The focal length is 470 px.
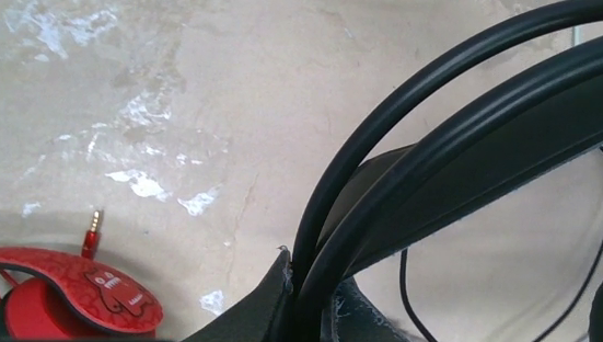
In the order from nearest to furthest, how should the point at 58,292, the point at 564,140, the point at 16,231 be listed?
the point at 564,140
the point at 58,292
the point at 16,231

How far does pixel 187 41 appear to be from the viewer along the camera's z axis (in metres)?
0.332

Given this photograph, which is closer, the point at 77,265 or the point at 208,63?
the point at 77,265

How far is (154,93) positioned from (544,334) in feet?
1.147

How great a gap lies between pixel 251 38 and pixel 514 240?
0.827 ft

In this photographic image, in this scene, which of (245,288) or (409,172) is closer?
(409,172)

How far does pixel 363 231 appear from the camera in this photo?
9.5 centimetres

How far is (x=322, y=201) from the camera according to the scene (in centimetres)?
11.6

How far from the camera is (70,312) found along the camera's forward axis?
0.256m

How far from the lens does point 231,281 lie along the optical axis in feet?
1.098

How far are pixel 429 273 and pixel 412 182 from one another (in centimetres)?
28.1

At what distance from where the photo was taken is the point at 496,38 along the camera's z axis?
3.90 inches

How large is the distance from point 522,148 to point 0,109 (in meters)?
0.332

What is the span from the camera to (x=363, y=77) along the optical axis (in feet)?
1.132

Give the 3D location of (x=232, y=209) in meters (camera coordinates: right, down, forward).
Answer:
(-0.048, 0.027, 0.335)

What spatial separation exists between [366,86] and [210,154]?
4.79 inches

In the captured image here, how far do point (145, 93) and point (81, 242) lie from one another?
0.108 m

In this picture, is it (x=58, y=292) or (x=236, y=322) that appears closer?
(x=236, y=322)

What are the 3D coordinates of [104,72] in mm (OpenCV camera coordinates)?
(-130, -65, 326)

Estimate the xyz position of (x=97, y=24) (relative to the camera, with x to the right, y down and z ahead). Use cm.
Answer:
(-13.4, -9.7, 32.6)

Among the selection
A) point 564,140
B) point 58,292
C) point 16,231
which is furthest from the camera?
point 16,231

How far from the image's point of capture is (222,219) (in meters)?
0.334

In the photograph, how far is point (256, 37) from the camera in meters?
0.337
